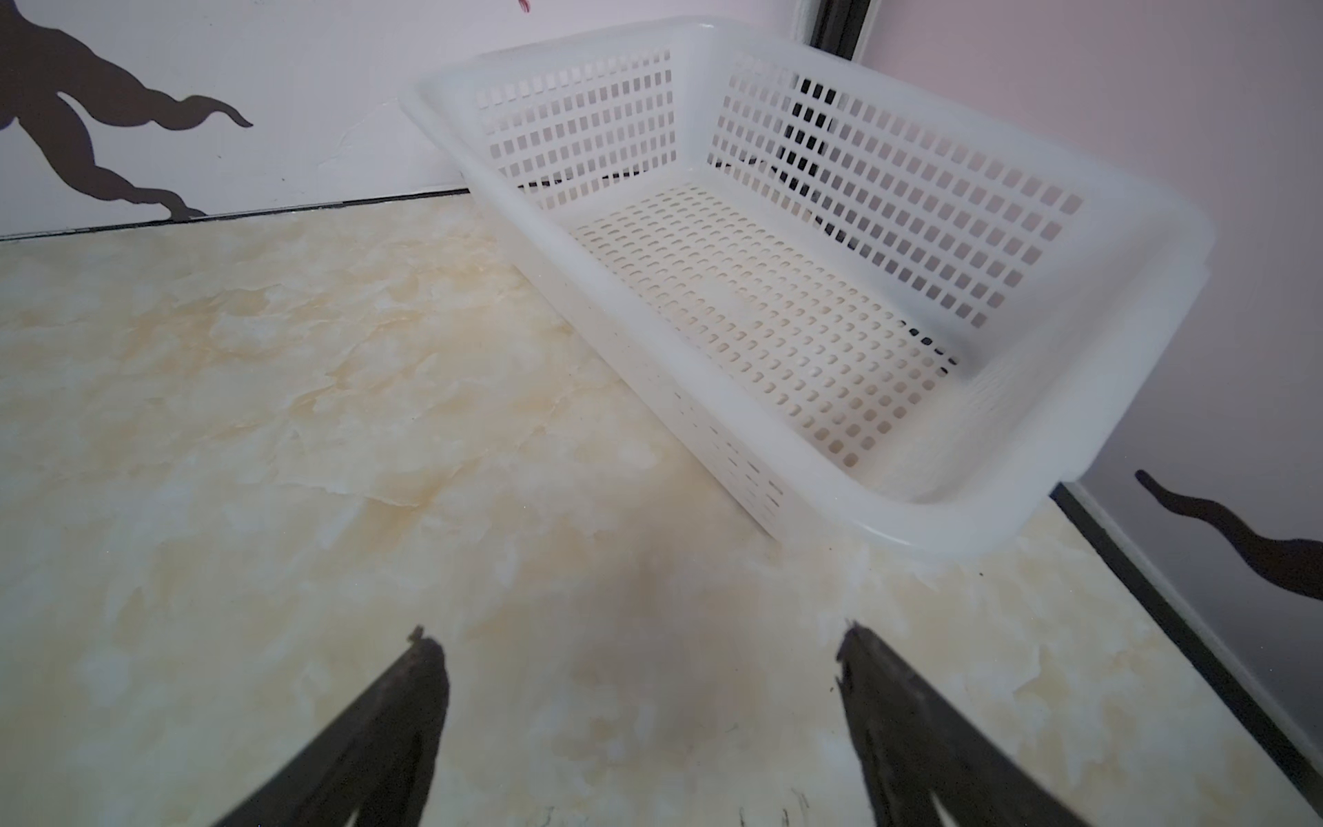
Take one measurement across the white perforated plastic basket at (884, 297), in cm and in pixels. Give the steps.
Physical size ≈ 27.6 cm
Opposite edges: (449, 152), (1116, 422)
Size in pixels = √((1116 - 449)² + (422 - 152)²) = 720 px
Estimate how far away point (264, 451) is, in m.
0.24
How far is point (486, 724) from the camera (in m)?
0.17
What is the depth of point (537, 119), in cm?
32.4
